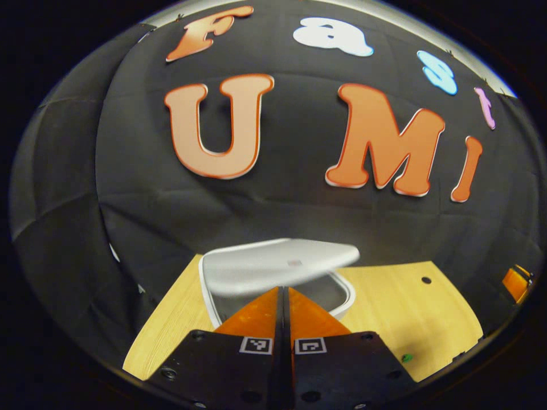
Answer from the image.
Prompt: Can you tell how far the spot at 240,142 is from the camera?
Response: About 43.8 cm

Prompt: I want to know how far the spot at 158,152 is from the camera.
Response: About 47.1 cm

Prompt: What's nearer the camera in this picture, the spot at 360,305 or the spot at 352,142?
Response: The spot at 352,142

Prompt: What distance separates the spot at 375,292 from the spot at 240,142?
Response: About 72.5 cm

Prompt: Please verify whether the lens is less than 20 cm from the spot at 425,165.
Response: No

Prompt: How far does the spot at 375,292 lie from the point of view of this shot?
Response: About 52.3 cm

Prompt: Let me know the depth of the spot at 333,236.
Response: About 57.5 cm

